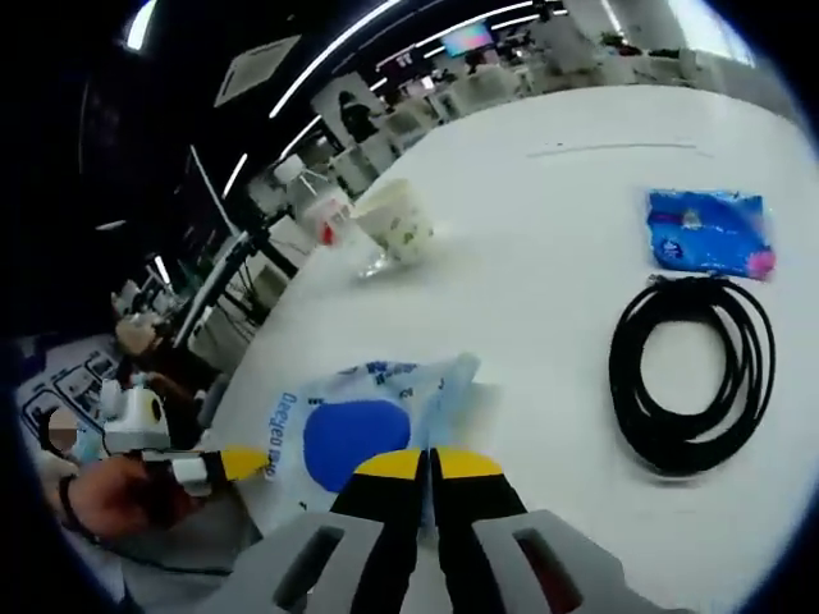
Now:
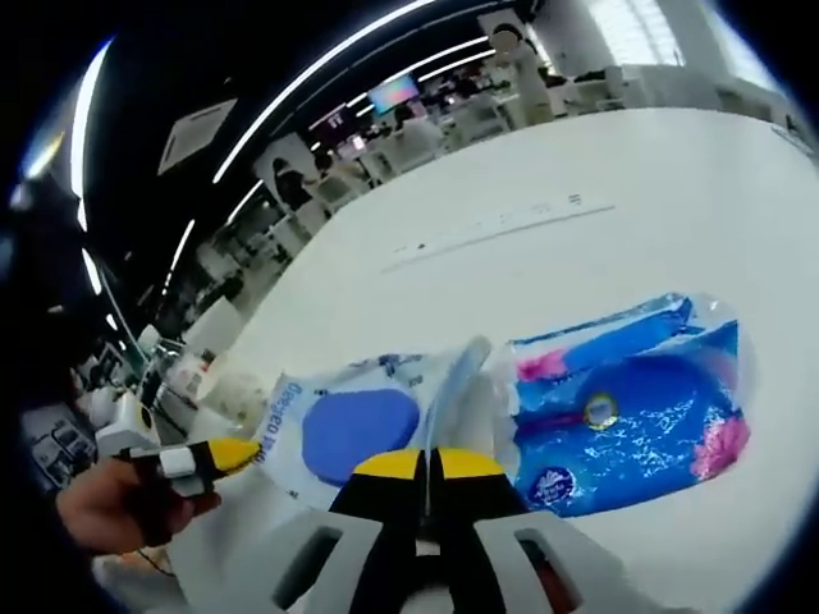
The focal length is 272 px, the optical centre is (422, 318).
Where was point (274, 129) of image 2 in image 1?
[335, 67]
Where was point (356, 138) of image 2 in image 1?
[424, 79]
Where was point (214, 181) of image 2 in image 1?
[270, 115]
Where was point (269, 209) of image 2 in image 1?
[326, 144]
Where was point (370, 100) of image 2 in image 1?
[441, 42]
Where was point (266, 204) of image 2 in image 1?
[323, 139]
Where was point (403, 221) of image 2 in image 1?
[525, 132]
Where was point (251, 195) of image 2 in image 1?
[307, 130]
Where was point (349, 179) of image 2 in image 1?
[419, 115]
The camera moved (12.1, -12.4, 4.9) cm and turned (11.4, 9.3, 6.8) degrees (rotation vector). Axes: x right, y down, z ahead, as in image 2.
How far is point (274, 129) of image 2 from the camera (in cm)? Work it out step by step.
Same point in image 1: (335, 67)
Lens distortion: too large to triangulate
Depth ≈ 338.7 cm
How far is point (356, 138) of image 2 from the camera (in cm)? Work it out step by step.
Same point in image 1: (424, 79)
Lens distortion: too large to triangulate
Depth ≈ 276.7 cm
